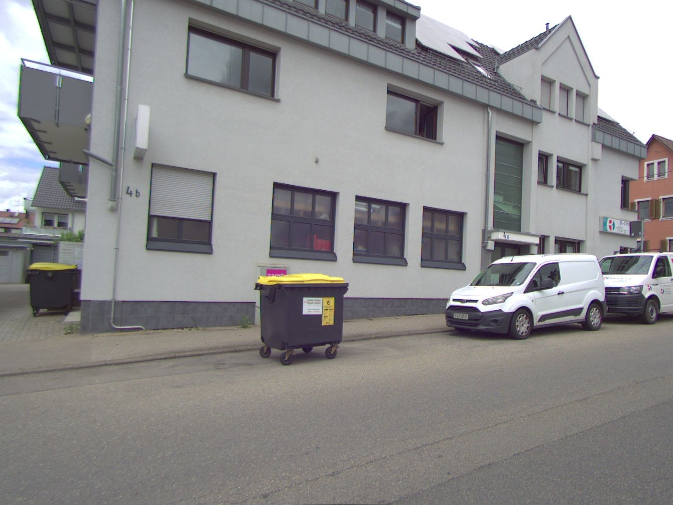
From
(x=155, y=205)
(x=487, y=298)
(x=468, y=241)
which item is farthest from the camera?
(x=468, y=241)

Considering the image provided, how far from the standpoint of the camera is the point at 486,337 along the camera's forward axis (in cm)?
836

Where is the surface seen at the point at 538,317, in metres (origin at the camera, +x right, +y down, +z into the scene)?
(4.43, 1.37, 8.94)

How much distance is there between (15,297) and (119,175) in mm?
9418

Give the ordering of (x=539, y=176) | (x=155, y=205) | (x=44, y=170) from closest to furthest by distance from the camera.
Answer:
(x=155, y=205)
(x=539, y=176)
(x=44, y=170)

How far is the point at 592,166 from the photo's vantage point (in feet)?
55.9

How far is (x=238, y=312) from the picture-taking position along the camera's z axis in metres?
9.94

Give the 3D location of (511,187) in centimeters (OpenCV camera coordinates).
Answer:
(660, -235, 1543)

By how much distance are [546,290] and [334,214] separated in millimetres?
5481

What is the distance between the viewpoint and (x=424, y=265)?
1267cm

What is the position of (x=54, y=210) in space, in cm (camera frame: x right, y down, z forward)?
(-2576, -368, 3862)

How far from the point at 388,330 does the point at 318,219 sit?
12.0 ft

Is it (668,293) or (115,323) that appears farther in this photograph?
(668,293)

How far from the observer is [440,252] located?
13182mm

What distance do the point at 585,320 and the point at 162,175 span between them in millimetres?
10273

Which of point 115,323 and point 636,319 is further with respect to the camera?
point 636,319

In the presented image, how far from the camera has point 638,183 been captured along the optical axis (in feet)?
93.9

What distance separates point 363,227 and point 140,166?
19.3 ft

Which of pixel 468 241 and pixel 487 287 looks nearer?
pixel 487 287

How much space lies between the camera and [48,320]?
9.74 m

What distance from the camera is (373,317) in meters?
11.2

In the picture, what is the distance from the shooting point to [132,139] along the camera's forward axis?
8023 millimetres

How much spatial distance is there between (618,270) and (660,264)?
53.4 inches
